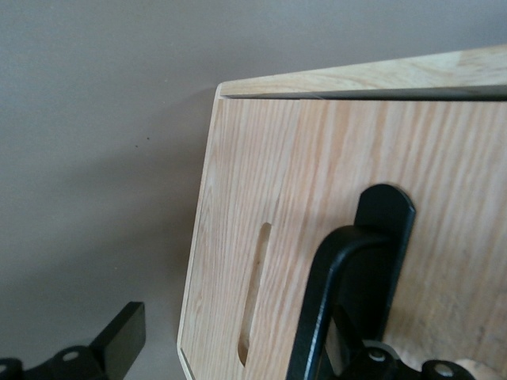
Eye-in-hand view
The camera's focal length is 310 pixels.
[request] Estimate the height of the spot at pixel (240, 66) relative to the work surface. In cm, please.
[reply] roughly 0.0 centimeters
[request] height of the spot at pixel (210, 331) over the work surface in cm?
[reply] roughly 8.9 centimeters
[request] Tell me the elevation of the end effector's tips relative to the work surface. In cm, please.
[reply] roughly 20.4 centimeters
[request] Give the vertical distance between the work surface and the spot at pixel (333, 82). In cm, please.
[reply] roughly 19.3 centimeters
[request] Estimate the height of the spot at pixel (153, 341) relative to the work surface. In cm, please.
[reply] roughly 0.0 centimeters
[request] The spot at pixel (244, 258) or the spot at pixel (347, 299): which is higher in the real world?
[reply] the spot at pixel (347, 299)
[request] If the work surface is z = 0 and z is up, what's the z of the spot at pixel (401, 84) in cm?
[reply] roughly 23.8 centimeters
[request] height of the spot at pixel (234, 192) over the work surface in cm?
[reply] roughly 9.3 centimeters
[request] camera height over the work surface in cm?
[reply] roughly 33.2 centimeters
